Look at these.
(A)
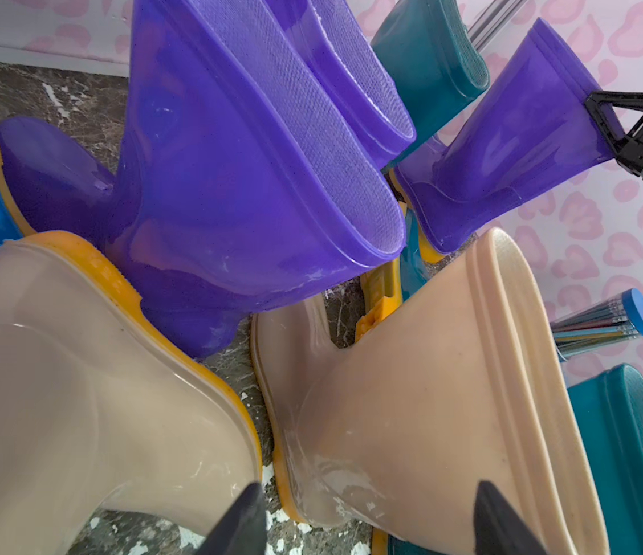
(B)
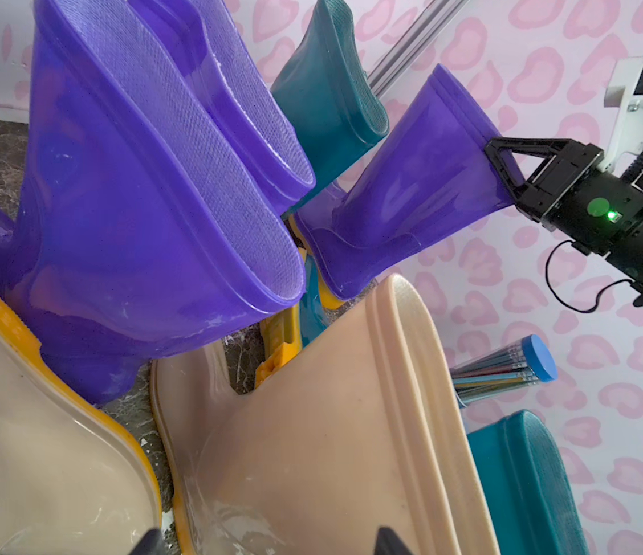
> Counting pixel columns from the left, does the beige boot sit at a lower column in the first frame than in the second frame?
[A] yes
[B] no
B
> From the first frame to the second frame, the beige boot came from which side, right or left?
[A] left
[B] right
B
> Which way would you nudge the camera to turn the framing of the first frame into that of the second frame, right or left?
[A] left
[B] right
B
